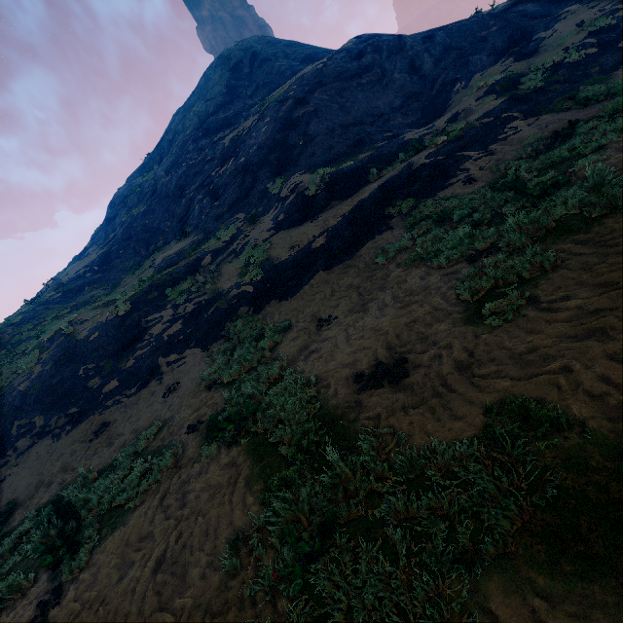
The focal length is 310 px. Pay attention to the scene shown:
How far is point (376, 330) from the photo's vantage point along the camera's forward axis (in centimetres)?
586

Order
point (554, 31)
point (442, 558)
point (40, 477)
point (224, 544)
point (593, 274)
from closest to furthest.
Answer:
point (442, 558)
point (224, 544)
point (593, 274)
point (40, 477)
point (554, 31)

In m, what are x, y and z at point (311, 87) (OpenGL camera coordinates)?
(0.03, 14.61, -20.28)

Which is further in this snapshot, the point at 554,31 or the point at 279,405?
the point at 554,31

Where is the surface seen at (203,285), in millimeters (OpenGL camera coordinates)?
(-4694, 1126, -13594)

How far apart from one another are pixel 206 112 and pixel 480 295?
35.1 metres

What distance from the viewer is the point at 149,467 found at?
20.5 ft

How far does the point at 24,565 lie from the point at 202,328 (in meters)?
7.26

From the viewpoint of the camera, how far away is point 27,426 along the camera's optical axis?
12.0 meters

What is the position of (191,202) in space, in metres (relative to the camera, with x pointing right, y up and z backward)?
(-8.73, 7.88, -22.61)

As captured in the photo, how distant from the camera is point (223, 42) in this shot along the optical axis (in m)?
71.2

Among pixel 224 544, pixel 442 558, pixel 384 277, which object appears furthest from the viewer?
pixel 384 277

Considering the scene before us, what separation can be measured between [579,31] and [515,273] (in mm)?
18616

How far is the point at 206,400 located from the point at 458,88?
70.6ft

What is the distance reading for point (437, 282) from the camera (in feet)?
19.9

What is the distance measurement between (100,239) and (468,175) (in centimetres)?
3453

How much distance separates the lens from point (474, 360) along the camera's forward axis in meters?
3.71

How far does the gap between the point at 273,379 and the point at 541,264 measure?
16.8ft

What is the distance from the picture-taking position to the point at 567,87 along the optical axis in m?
12.3

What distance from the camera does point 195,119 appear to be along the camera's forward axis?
3134 centimetres

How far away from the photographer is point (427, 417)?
11.2 feet

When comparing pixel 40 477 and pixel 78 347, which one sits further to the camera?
pixel 78 347

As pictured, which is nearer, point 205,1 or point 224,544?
point 224,544
